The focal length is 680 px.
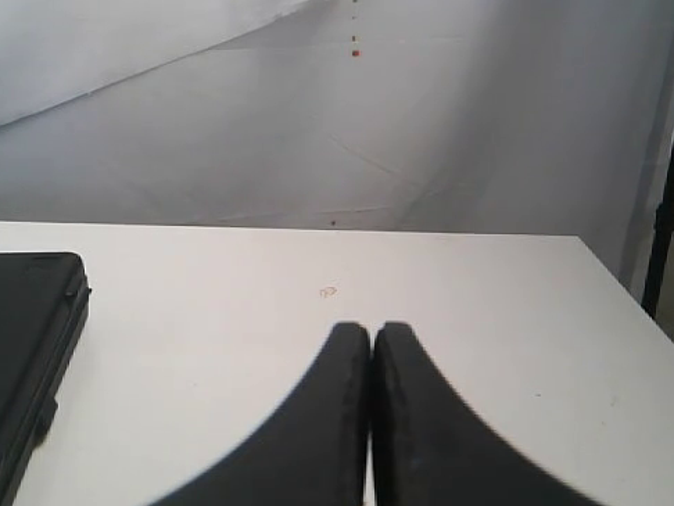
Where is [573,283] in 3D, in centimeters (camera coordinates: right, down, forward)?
(22.4, 2.9, 64.5)

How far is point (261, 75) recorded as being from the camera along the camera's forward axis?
0.920 metres

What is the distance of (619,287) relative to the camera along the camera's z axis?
0.645 metres

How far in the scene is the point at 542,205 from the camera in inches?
40.48

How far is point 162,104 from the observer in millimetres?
925

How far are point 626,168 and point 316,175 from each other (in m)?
0.464

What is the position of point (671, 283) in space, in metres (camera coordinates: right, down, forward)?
(1.130, 0.102, 2.291)

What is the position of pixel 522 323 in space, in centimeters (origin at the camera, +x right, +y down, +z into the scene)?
(15.6, 5.9, 57.5)

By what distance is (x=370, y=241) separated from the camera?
2.314 ft

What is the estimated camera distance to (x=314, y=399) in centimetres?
8.9

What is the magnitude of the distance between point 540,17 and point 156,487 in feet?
2.572

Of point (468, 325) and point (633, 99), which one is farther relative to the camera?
point (633, 99)

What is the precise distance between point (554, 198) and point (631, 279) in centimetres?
20.3

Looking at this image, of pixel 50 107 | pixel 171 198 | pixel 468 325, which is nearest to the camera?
pixel 468 325

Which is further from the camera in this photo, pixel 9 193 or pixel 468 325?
pixel 9 193

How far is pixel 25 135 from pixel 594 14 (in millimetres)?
785

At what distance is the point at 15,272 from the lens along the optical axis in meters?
0.481

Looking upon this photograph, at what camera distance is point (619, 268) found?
1093mm

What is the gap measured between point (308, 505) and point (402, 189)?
95.2cm

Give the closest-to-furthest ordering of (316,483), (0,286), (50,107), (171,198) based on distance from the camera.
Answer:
(316,483), (0,286), (50,107), (171,198)

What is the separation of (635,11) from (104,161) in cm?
75.8

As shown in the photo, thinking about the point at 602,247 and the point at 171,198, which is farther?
the point at 602,247

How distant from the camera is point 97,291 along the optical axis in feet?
1.903
